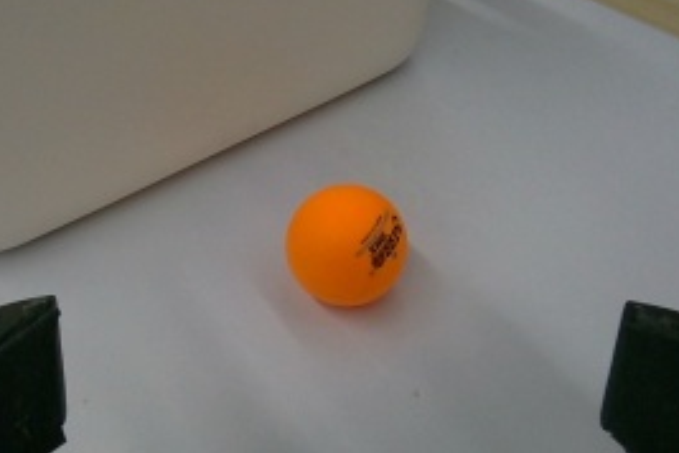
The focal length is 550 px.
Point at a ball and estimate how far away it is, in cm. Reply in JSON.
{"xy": [347, 240], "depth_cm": 16.8}
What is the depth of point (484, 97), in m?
0.262
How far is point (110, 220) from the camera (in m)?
0.227
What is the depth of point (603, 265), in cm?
20.0
